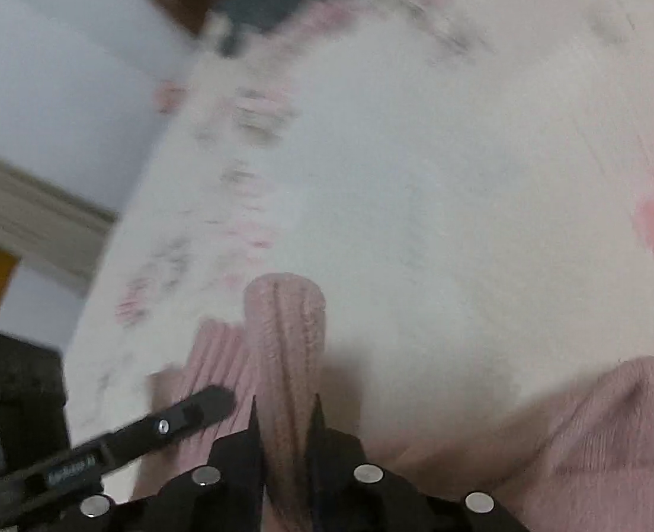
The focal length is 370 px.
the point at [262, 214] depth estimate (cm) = 37.8
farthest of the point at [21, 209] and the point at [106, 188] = point at [106, 188]
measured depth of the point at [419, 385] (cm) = 17.5
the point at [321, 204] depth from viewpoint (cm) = 32.1
